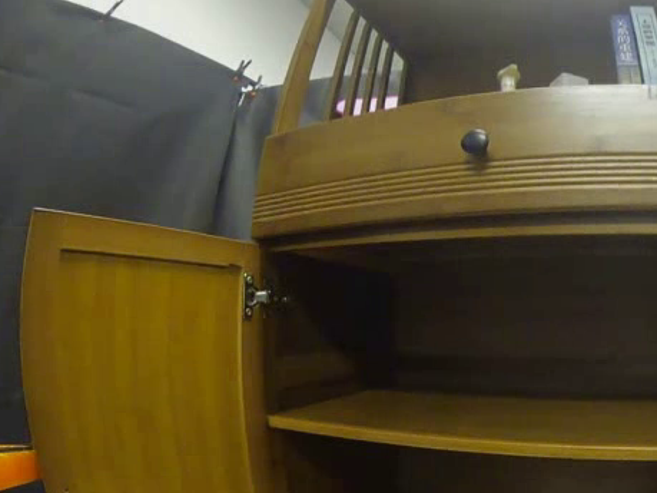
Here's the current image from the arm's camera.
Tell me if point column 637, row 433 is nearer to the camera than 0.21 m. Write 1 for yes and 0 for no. 0
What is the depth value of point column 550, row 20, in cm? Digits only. 69.9
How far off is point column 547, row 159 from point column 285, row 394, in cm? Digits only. 43.8
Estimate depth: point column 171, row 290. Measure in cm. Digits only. 46.2
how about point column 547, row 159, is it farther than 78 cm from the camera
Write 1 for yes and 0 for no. 0
